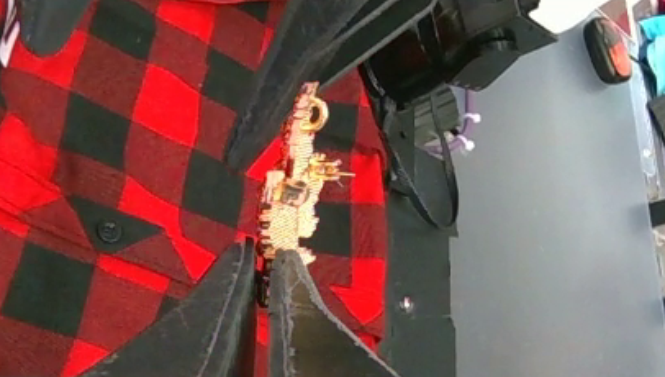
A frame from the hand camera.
Work out how far the spot at pixel <74, 117> is from the camera's viewpoint. Reply in plain English. -> In this image, the depth of the spot at pixel <74, 117> is roughly 0.368 metres.
How far apart are the spot at pixel <659, 312> and the spot at pixel <552, 149> in real space, point to point? Reply in plain English. -> The distance of the spot at pixel <659, 312> from the spot at pixel <552, 149> is about 0.231 metres.
Give me the depth of the spot at pixel <13, 138>. Reply in plain English. -> The estimated depth of the spot at pixel <13, 138> from the camera is 0.332 metres.
From the camera, how far is the spot at pixel <226, 349>? Reply in plain English. -> The z-distance from the camera to the spot at pixel <226, 349> is 0.092 metres.
